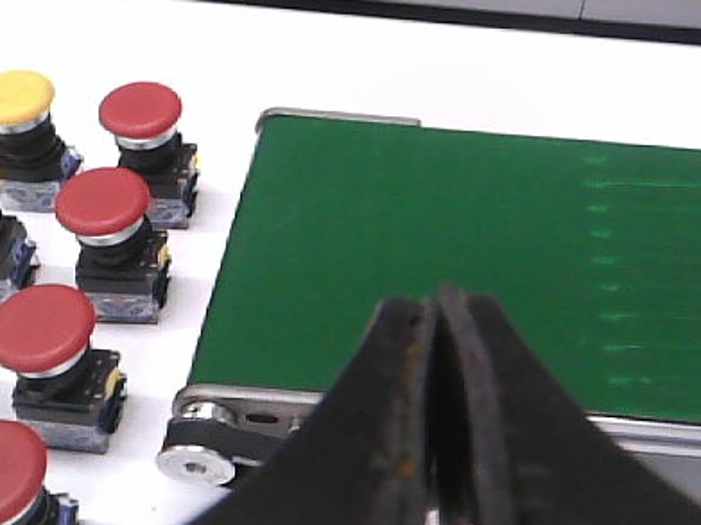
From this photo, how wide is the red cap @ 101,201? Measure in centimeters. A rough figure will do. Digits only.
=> 4
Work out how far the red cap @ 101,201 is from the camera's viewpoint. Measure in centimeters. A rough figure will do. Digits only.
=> 38
